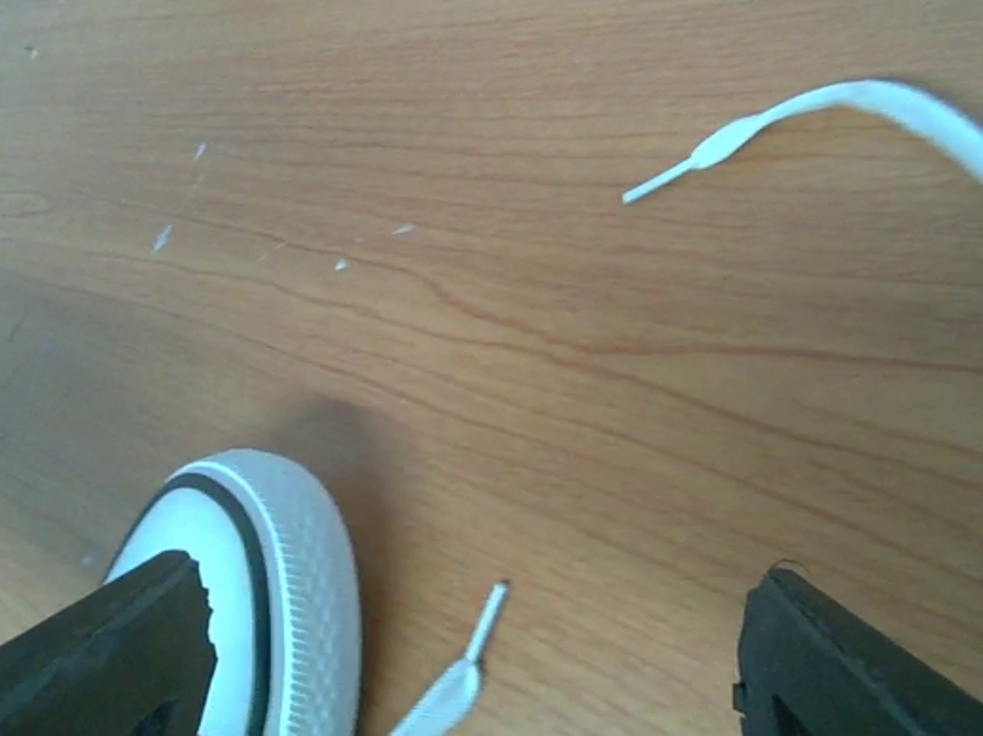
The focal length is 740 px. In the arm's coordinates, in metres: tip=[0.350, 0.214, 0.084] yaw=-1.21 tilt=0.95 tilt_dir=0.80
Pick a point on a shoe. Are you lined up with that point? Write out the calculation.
Shoe: pixel (258, 523)
Where the gripper would land if it went straight down: (661, 618)
Gap right in the picture ≈ -0.079 m
Gap up in the picture ≈ 0.019 m
Picture right, in the arm's axes = (cos(yaw), sin(yaw)) = (cos(-1.21), sin(-1.21)) = (0.353, -0.936)
Picture up, in the arm's axes = (-sin(yaw), cos(yaw)) = (0.936, 0.353)
Move = gap right · picture right + gap up · picture up = -0.079 · (0.353, -0.936) + 0.019 · (0.936, 0.353) = (-0.010, 0.081) m
Goal = tip + move = (0.350, 0.214) + (-0.010, 0.081) = (0.340, 0.295) m
Length of the move = √((-0.010)² + 0.081²) = 0.082 m
Lined up (within 0.02 m)? 0.082 ≥ 0.02, so no
